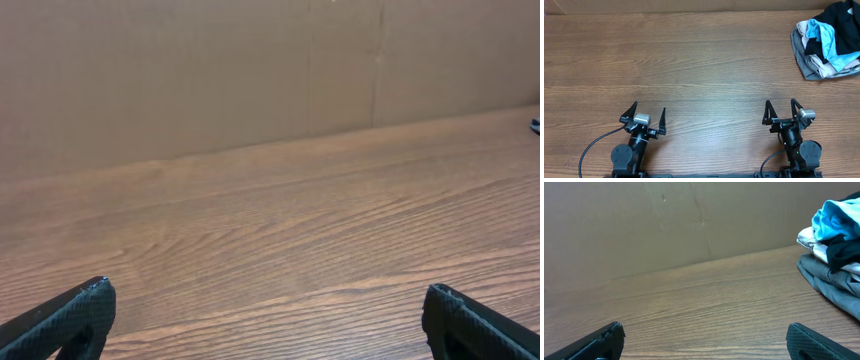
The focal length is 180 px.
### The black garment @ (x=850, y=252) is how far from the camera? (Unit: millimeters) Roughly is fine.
279 millimetres.

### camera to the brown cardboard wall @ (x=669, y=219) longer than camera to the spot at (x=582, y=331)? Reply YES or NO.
YES.

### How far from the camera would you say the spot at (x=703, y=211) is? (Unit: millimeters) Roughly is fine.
576 millimetres.

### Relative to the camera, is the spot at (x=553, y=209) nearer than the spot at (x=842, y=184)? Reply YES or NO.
NO.

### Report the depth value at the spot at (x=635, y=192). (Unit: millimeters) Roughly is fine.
568 millimetres.

